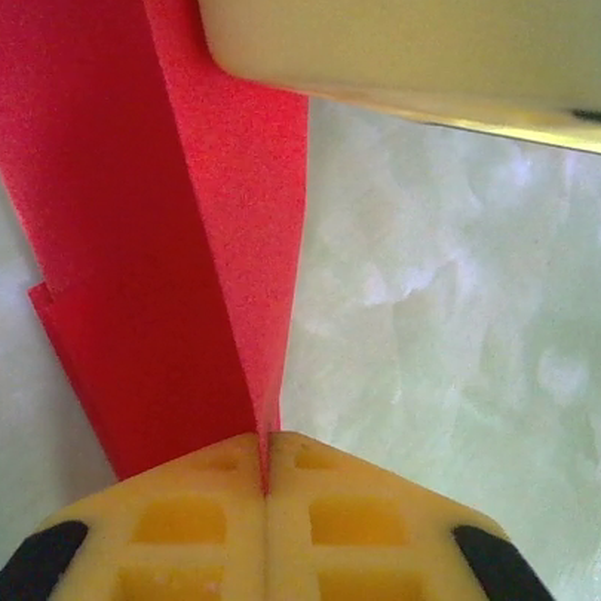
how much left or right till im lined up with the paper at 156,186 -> Left 0.015 m
